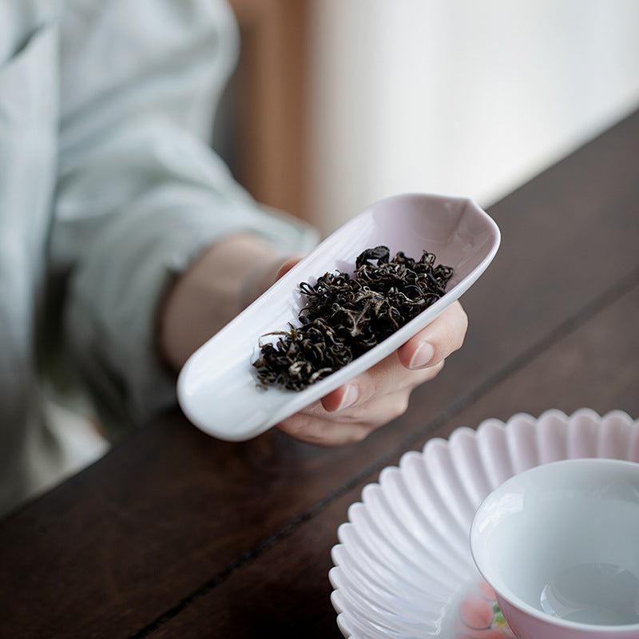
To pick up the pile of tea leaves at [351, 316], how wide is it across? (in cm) 3.2
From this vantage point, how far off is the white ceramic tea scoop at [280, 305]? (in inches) 17.7
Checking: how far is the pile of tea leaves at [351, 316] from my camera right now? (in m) 0.432
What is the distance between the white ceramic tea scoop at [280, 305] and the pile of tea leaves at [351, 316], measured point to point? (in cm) 3.2
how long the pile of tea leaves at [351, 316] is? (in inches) 3.1
